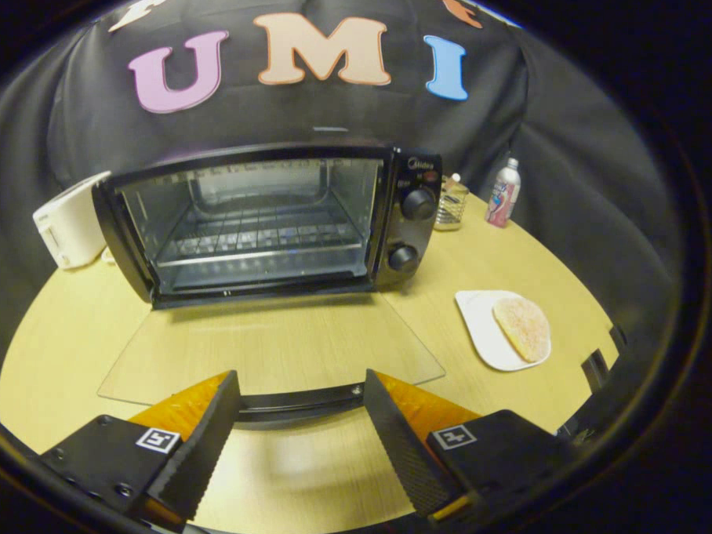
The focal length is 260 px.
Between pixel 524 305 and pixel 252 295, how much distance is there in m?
0.354

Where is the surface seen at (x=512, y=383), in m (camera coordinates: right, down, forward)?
(0.184, 0.142, 0.219)

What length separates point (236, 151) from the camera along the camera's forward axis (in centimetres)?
16.2

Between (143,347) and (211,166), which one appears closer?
(211,166)

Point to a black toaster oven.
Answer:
(270, 219)

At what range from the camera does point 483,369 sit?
234 mm

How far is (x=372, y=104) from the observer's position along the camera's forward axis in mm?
550

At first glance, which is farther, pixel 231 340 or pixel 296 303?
pixel 296 303

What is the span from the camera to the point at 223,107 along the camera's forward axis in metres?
0.453

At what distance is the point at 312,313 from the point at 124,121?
78.3 cm

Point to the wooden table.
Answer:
(67, 337)

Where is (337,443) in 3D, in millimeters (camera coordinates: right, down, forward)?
(-7, 166, 164)

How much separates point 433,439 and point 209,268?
265 mm

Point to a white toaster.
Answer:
[70,219]

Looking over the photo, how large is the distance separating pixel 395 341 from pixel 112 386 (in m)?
0.317

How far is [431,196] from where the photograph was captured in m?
0.231

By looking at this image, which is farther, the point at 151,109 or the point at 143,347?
the point at 151,109

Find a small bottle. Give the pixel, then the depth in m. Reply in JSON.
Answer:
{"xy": [503, 193], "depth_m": 0.472}

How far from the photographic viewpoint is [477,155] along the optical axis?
74.2cm

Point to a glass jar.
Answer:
(451,204)

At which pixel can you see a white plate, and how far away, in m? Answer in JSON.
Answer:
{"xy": [482, 329], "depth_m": 0.274}

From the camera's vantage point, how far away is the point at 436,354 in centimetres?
24.9

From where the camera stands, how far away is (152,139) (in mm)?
446
